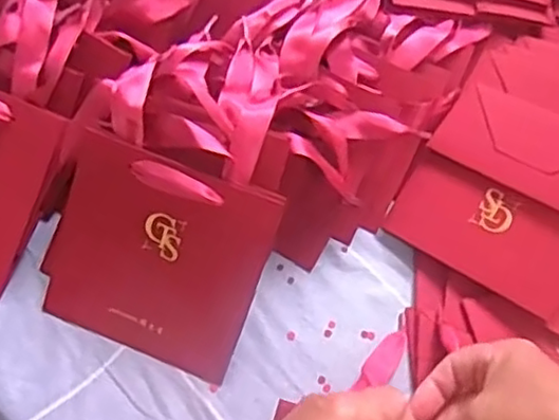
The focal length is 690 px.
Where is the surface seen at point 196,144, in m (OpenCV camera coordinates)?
(-0.054, -0.042, 0.446)

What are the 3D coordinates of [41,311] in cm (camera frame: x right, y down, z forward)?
(-17.1, 7.3, 50.3)

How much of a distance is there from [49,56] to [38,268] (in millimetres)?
154

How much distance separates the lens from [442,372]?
0.422m

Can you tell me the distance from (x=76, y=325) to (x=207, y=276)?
0.356 feet

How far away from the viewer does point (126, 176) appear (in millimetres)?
466

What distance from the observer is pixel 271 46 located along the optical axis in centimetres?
52.8

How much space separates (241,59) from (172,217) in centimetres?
13.3

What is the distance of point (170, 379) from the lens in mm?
486

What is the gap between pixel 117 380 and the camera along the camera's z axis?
19.01 inches

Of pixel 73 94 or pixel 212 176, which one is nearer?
pixel 212 176

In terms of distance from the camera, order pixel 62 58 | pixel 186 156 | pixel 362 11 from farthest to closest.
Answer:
pixel 362 11 → pixel 62 58 → pixel 186 156

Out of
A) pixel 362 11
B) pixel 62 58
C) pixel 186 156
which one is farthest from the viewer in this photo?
pixel 362 11

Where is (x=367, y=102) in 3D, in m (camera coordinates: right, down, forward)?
(0.066, -0.081, 0.517)

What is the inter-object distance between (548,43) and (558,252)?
19.0cm

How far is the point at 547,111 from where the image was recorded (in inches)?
20.65

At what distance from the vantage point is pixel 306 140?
1.621ft

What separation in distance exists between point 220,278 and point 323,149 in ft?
0.402

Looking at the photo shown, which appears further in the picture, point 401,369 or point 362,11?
point 362,11

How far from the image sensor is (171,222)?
1.517 ft

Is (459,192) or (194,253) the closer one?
(194,253)

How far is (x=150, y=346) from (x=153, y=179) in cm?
11.9

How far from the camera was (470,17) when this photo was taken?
0.576 m
